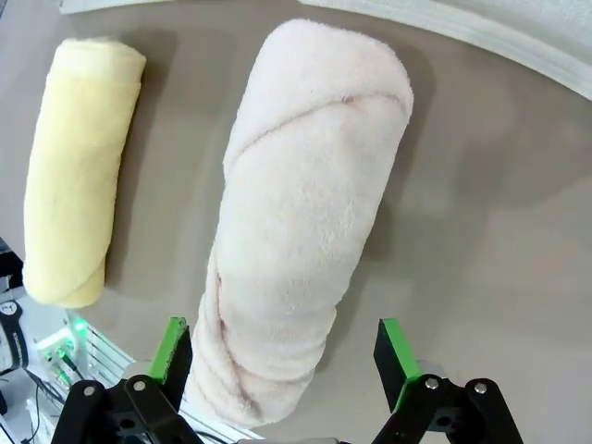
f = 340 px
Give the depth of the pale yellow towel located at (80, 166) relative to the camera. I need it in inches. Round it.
8 inches.

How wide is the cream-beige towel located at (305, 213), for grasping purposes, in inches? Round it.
3 inches.

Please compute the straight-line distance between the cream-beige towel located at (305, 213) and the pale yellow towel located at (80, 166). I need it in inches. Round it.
7 inches.

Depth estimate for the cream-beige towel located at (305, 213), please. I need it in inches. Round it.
5 inches.

